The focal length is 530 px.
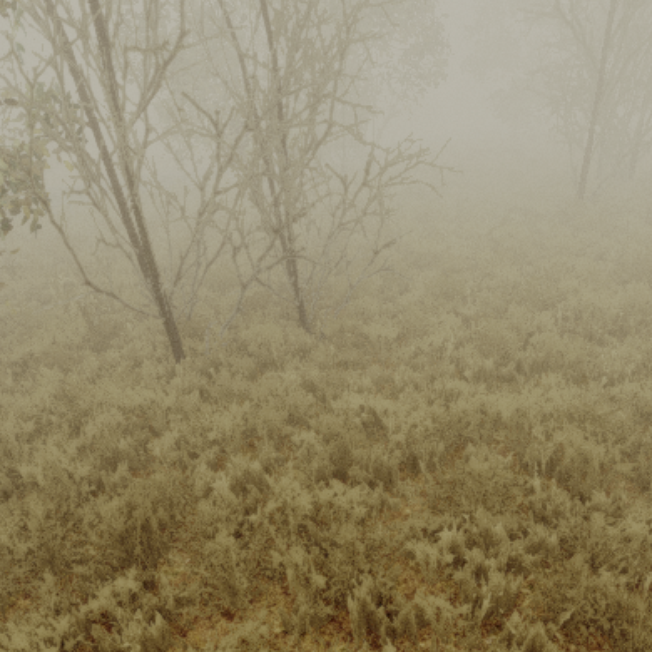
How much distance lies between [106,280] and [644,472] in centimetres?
941

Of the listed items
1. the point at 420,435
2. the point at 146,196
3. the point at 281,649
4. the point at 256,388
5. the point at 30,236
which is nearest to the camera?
the point at 281,649

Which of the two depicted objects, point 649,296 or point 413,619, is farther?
point 649,296

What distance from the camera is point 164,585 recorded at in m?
3.74

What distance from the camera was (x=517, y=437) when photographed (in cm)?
529

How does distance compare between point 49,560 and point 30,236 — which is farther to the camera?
point 30,236

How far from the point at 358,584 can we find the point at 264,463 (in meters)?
1.74

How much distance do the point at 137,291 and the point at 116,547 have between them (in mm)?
7021

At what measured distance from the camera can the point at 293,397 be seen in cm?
592

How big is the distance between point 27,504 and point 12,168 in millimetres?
5108

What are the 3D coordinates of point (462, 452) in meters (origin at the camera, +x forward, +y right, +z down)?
(5.37, 1.41, 1.32)

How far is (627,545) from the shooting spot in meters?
3.60

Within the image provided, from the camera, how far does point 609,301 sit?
7.43 m

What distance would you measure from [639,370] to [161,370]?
596 cm

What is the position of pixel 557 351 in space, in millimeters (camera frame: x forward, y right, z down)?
(6749, 2942, 358)

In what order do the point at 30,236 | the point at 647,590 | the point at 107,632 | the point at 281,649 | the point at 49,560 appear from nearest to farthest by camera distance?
the point at 281,649 → the point at 107,632 → the point at 647,590 → the point at 49,560 → the point at 30,236

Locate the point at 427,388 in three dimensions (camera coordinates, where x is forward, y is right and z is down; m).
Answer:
(6.11, 1.17, 0.75)

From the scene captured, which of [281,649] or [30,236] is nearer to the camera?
[281,649]

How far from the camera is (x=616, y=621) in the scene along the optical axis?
9.84 feet

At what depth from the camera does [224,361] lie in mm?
7153

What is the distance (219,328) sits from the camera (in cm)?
783

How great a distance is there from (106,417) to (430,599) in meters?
3.72

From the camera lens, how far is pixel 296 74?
648cm
